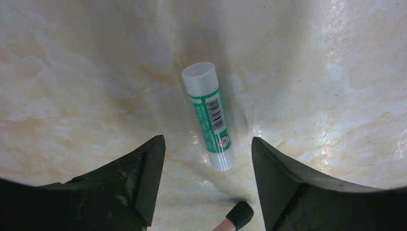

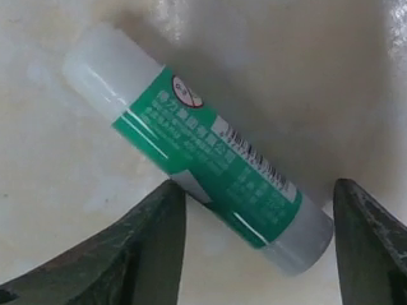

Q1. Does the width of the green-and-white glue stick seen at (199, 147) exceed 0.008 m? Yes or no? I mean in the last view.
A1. yes

